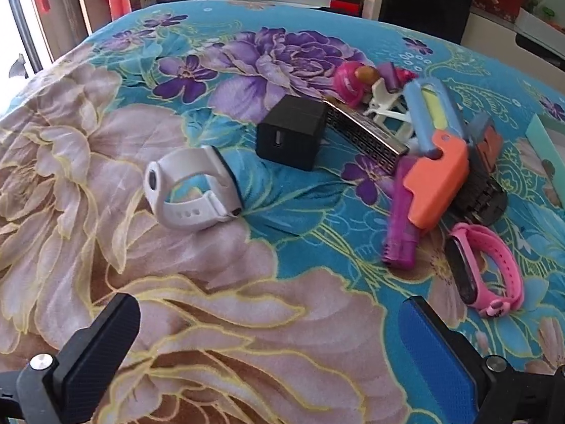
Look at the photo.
Q: What's the actual width across the black charger block near (290, 132)?
A: 1.6 in.
Q: So how far away from us is the cloth near (267, 379) in this picture?
A: 5.3 in.
